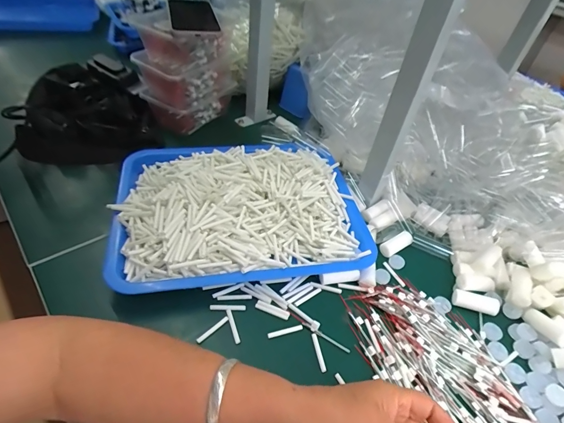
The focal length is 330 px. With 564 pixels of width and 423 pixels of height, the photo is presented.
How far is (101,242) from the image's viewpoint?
0.426 meters

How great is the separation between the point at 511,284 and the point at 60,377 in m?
0.499

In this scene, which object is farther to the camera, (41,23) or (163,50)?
(41,23)

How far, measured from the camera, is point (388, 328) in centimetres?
38.6

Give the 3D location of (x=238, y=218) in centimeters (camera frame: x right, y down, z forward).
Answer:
(-5.6, 0.9, 43.2)

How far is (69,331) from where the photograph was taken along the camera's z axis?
276mm

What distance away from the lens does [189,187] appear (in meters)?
0.420

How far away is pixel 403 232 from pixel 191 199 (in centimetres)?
30.1

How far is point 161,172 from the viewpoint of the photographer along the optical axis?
0.479 m

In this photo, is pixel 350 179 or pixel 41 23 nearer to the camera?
pixel 350 179

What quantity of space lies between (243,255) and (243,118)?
1.111ft

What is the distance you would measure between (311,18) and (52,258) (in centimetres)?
53.7

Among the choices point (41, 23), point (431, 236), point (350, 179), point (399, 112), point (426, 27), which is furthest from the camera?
point (41, 23)

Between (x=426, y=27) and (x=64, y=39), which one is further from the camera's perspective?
(x=64, y=39)

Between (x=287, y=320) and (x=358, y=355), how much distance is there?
3.35 inches

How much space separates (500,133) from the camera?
0.529 m

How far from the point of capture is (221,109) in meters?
0.629

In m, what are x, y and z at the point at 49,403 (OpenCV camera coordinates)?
(-0.172, 0.142, 0.247)

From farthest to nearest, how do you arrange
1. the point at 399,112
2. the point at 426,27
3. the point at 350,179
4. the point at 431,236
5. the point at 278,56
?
the point at 278,56 → the point at 350,179 → the point at 431,236 → the point at 399,112 → the point at 426,27

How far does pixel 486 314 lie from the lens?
41.1 centimetres

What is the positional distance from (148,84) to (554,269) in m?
0.632

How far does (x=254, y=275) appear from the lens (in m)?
0.384

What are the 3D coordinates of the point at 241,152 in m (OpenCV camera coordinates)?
(-0.062, -0.089, 0.506)
